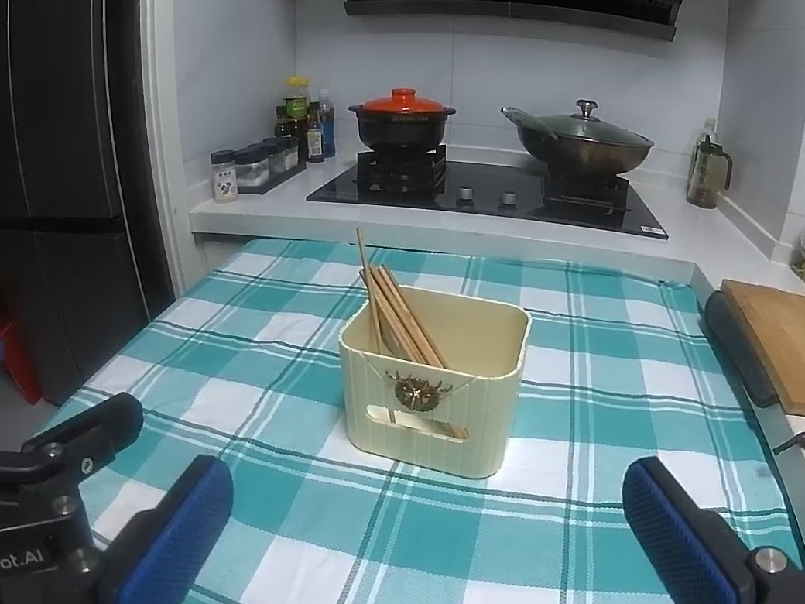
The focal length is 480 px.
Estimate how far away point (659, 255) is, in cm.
77.1
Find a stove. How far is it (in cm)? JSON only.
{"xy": [435, 181], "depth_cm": 105.6}
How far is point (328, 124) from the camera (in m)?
1.278
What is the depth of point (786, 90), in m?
0.692
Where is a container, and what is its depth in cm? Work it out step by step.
Pixel: (401, 405)
Edge pixels: (341, 363), (517, 396)
Size in the image = sqrt((517 - 341)^2 + (396 - 363)^2) = 179 px
Actual size: about 15.3 cm
Distance = focal length * actual size / size in the image = 480 * 15.3 / 179 = 41.0 cm
